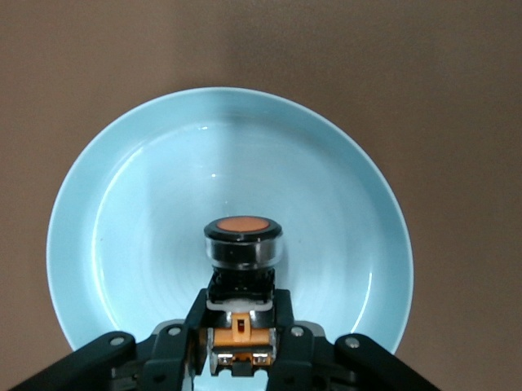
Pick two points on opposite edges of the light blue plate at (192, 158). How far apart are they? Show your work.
Real size ≈ 17.5 cm
Edges: (52, 217), (404, 220)
Size in the image = √((404 - 52)² + (220 - 217)²) = 352 px
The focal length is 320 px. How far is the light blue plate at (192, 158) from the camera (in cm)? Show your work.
Distance = focal length · real size / size in the image = 320 · 17.5 / 352 = 15.9 cm
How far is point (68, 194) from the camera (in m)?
0.161
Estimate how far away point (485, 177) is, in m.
0.157
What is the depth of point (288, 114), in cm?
14.7
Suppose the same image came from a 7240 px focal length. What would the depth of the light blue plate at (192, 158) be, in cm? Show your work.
Distance = focal length · real size / size in the image = 7240 · 17.5 / 352 = 359.9 cm
